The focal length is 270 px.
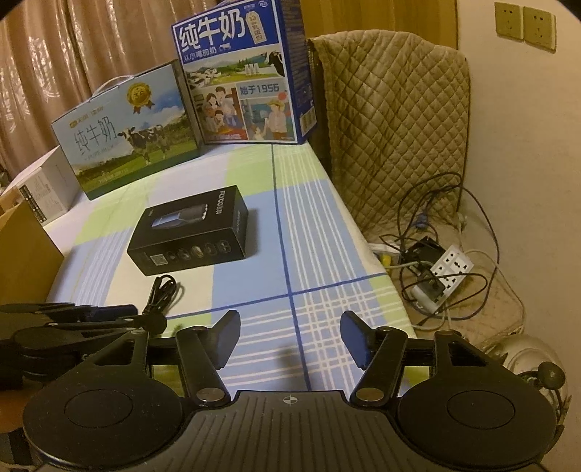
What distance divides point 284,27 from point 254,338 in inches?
16.39

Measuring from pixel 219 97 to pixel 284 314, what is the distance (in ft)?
1.349

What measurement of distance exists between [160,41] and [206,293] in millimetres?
1363

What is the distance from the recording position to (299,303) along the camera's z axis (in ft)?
0.773

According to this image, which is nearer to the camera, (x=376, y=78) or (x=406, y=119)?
(x=376, y=78)

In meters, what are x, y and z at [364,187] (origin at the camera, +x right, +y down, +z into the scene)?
(0.177, -0.152, 0.617)

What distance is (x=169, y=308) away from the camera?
0.250 meters

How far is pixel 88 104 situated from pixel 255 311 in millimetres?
473

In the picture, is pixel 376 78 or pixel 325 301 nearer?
pixel 325 301

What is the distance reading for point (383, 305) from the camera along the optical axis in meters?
0.220

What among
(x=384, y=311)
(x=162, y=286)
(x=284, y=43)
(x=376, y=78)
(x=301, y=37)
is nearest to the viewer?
(x=384, y=311)

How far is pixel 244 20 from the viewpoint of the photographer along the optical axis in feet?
0.997

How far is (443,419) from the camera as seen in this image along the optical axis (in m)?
0.044

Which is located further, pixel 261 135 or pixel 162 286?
pixel 261 135

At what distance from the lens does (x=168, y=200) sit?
39.5cm

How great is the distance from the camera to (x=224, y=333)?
0.107m

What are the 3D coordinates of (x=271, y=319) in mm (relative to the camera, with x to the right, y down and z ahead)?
(-15, 58, 229)

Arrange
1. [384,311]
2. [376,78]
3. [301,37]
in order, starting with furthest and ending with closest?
[376,78] > [301,37] > [384,311]

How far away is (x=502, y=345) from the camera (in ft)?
0.992

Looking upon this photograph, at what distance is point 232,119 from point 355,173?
0.960ft

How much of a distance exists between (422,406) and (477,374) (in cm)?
2.2

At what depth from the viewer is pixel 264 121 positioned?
438 millimetres

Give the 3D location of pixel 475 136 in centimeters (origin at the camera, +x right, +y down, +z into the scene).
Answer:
(49.1, -30.4, 54.7)
